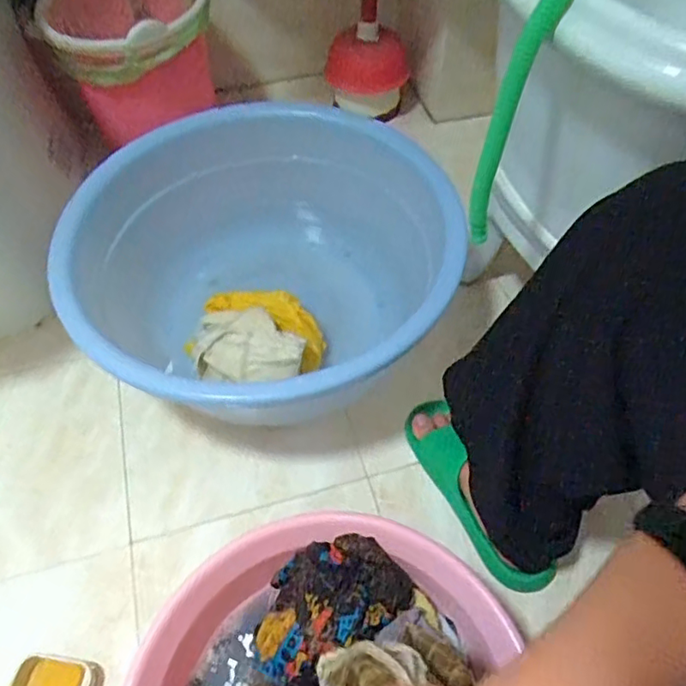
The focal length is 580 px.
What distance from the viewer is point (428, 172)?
2.506 feet

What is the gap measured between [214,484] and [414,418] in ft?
0.896

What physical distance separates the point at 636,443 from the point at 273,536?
0.377 metres

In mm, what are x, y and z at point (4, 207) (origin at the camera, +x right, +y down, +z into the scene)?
(-539, -216, 931)

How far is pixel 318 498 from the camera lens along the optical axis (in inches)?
28.75

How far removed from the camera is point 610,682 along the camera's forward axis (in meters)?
0.301

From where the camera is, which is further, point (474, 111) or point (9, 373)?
point (474, 111)

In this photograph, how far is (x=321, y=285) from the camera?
0.967m

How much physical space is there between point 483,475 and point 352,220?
0.442 meters

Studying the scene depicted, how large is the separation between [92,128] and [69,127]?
0.125ft

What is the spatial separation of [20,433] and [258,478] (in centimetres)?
34.6

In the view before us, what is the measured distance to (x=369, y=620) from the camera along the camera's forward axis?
53.0 cm

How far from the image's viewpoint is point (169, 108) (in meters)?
0.943

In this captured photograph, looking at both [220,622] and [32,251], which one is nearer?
[220,622]

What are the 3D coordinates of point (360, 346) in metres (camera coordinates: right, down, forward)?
(0.028, 0.006, 0.942)

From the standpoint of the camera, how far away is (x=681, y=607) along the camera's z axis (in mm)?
301

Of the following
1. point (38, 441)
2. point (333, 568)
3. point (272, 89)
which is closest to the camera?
point (333, 568)

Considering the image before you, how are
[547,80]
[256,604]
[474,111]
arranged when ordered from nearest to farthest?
[547,80]
[256,604]
[474,111]

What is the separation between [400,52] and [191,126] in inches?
16.63

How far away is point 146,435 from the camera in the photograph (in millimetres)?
798

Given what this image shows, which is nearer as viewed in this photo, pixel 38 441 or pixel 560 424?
pixel 560 424

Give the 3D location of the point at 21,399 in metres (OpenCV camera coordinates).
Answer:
(-0.461, 0.081, 0.839)

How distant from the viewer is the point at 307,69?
1.192 meters
